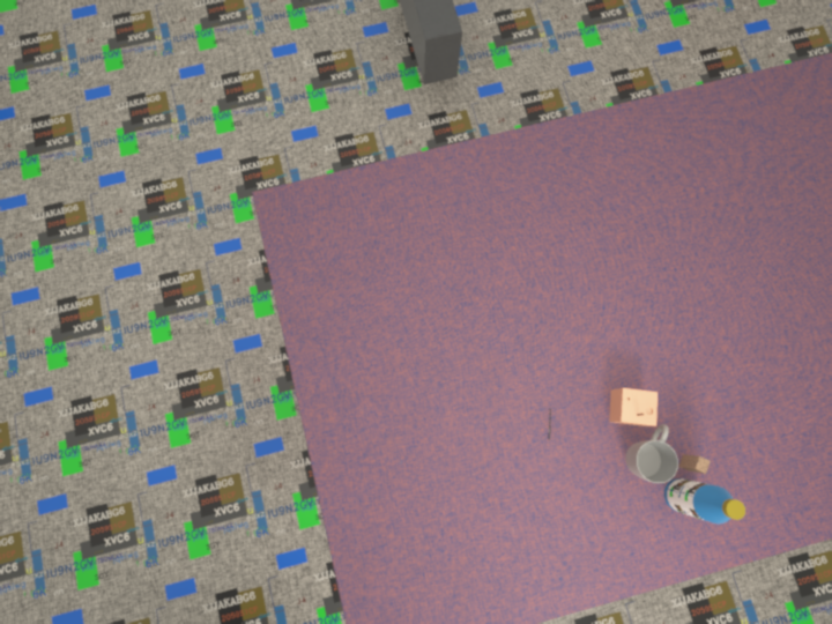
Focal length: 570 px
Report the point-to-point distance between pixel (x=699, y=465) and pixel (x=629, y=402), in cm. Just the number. 16.4
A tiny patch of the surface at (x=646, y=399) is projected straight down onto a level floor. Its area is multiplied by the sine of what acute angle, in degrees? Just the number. 90
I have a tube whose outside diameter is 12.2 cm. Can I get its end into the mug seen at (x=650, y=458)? No
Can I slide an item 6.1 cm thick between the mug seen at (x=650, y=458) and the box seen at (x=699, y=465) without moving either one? No
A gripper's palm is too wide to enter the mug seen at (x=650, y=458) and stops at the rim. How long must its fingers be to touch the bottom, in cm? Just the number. 6.2
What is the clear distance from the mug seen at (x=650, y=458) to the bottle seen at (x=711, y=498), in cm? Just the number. 2.5
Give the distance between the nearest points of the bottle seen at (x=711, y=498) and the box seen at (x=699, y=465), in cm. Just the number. 1.9
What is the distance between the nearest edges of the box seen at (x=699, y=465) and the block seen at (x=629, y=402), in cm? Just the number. 9.1
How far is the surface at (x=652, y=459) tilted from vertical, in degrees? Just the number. 90
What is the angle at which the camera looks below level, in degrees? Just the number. 79
